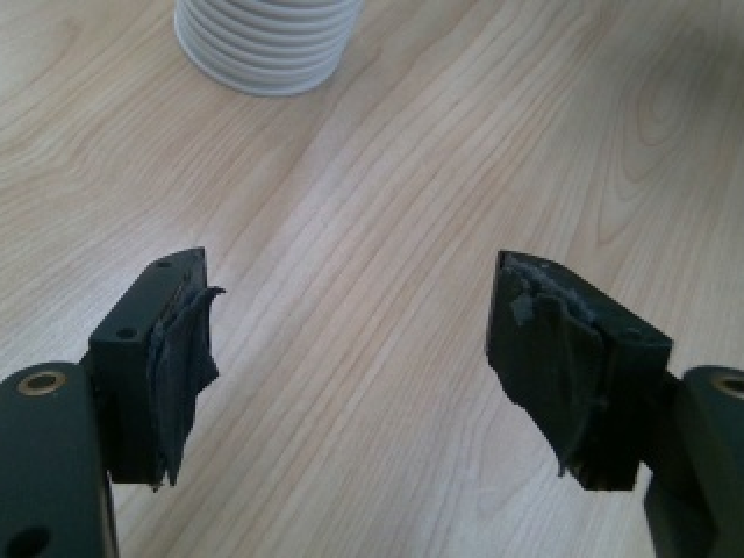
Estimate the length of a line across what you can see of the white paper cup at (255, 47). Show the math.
Physical span ≈ 6.5 cm
Edges: (182, 47), (345, 47)
Span in the image = 345 - 182 = 163 px
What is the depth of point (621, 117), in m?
0.252
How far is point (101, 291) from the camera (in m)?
0.157
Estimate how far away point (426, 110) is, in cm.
22.2
